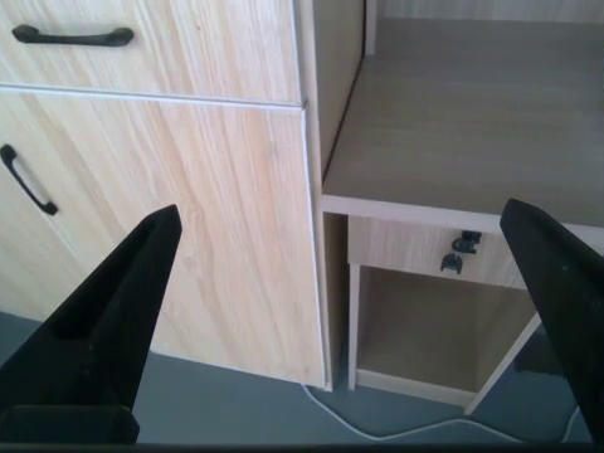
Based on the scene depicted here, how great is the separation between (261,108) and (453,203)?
0.760ft

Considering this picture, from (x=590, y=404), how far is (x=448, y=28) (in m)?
0.76

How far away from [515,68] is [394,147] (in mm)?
267

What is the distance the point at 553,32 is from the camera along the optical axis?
0.68 m

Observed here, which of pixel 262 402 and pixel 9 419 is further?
pixel 262 402

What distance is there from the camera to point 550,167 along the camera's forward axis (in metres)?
0.48

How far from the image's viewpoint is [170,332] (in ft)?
3.21

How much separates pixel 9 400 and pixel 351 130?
0.53 metres

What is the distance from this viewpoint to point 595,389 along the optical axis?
8.7cm

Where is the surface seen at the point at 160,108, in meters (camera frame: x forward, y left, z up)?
(0.448, 0.154, 0.128)

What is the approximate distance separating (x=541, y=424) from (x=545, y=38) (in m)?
0.84

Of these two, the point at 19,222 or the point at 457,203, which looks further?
the point at 19,222

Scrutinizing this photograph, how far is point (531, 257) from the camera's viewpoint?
0.375 feet

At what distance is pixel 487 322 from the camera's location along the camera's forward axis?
87.0cm

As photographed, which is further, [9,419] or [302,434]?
[302,434]

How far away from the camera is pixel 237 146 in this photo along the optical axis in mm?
461

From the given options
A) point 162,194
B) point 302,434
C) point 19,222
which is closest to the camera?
point 162,194

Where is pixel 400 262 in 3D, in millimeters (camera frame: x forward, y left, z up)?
(559, -133, -49)

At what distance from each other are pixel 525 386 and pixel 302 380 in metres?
0.55

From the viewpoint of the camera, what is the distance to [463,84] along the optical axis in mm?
606

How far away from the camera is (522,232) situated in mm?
119

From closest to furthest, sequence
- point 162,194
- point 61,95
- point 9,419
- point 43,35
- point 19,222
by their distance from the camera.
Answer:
1. point 9,419
2. point 43,35
3. point 61,95
4. point 162,194
5. point 19,222

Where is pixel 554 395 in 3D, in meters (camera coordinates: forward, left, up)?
(0.990, -0.612, -0.411)
